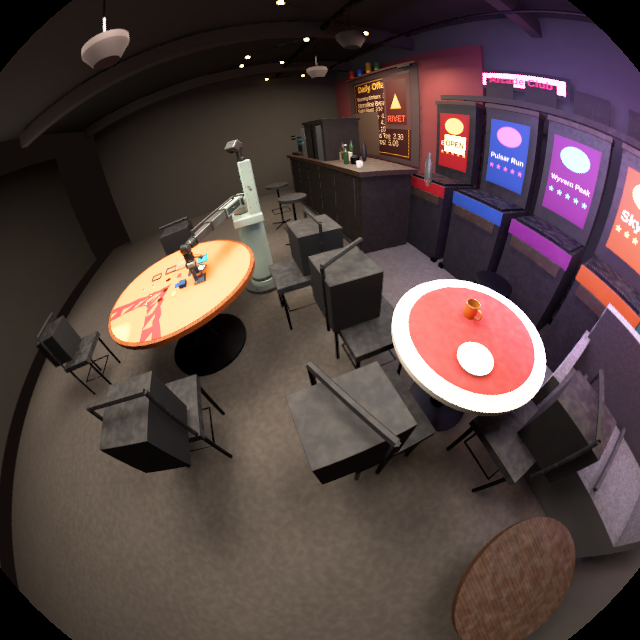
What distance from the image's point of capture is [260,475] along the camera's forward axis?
1269 millimetres

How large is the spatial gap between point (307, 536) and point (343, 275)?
146.5cm

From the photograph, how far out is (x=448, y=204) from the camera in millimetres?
2263

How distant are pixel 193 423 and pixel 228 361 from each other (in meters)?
0.880

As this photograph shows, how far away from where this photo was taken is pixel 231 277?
1.534 m

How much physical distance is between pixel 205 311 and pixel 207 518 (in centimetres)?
130.6

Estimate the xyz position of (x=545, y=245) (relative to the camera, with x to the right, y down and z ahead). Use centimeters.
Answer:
(175.7, -58.1, 125.9)

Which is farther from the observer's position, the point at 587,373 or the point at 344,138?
the point at 344,138

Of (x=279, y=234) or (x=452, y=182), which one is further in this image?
(x=279, y=234)

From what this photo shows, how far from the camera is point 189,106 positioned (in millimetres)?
3485

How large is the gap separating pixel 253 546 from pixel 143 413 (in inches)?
39.38

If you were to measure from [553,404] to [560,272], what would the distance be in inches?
51.63

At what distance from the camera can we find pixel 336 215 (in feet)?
10.806

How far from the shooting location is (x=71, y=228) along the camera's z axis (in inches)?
148.16

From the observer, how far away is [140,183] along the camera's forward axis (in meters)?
4.185

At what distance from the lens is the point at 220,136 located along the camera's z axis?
4.301m

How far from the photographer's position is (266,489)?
1.202m

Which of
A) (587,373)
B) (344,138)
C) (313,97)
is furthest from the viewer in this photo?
(313,97)

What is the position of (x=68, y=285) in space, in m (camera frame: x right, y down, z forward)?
(-6.132, -0.841, 3.629)

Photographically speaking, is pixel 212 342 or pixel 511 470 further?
pixel 212 342

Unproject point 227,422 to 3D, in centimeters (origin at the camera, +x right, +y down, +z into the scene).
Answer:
(-65.9, 73.0, 154.8)

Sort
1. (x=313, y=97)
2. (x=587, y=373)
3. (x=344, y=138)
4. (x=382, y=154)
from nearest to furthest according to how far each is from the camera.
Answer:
(x=587, y=373), (x=344, y=138), (x=382, y=154), (x=313, y=97)

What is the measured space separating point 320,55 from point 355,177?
3888 millimetres
